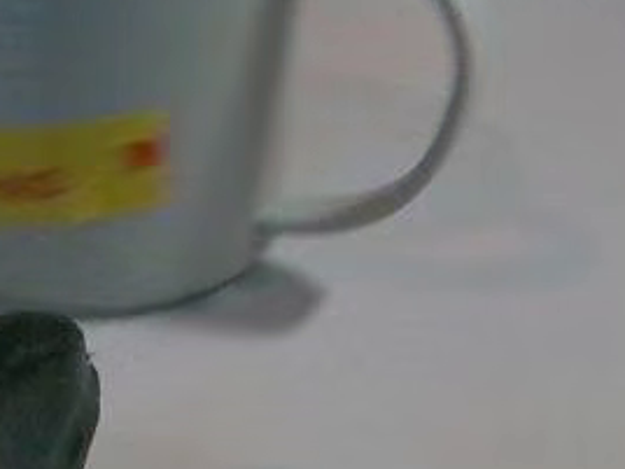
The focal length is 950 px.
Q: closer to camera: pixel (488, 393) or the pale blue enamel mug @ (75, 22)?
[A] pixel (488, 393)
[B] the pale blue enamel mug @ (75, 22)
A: [B]
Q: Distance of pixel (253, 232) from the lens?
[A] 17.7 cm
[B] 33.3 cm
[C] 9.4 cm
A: [A]
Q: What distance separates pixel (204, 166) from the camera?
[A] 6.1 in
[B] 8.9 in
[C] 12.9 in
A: [A]
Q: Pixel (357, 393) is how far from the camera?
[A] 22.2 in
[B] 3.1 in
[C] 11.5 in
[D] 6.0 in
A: [D]
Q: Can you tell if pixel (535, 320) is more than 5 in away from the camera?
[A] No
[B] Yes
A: [B]
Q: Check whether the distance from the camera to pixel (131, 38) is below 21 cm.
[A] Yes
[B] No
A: [A]
